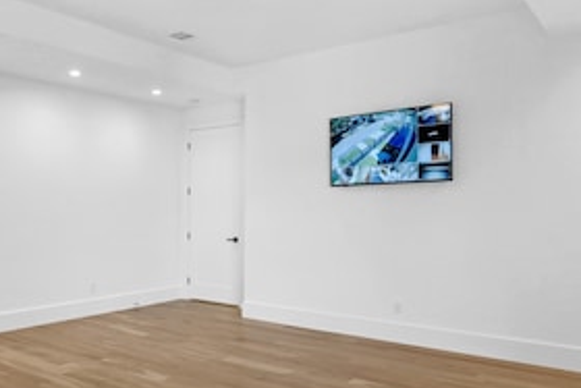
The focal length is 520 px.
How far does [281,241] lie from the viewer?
20.6 feet

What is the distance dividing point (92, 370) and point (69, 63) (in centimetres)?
307

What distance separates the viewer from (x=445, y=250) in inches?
206

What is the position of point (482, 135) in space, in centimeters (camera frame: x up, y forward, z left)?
(52, 512, -174)

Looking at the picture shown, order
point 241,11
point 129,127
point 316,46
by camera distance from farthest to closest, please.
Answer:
point 129,127 → point 316,46 → point 241,11

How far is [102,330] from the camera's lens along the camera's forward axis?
5.57 meters

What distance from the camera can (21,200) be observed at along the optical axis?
18.9 feet

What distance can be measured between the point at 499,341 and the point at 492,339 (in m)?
0.05

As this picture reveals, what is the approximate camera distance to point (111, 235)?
677 centimetres

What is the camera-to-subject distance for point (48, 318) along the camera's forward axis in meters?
5.88

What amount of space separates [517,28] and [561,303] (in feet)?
8.00

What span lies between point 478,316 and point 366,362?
116cm

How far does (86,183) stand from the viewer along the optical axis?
648cm

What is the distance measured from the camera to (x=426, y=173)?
5.27m

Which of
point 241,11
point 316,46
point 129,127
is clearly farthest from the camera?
point 129,127

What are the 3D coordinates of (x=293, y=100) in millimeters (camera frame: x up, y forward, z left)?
(1082, 6273, 9)

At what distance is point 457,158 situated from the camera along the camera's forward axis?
5219 millimetres

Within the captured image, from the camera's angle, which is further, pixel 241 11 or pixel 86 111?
pixel 86 111

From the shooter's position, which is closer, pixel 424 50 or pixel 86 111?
pixel 424 50

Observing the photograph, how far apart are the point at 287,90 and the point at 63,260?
3.44 m

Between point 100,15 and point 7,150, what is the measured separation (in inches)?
81.9

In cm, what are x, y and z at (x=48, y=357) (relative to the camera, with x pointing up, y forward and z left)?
(-151, 448, 223)

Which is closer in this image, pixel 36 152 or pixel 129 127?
pixel 36 152
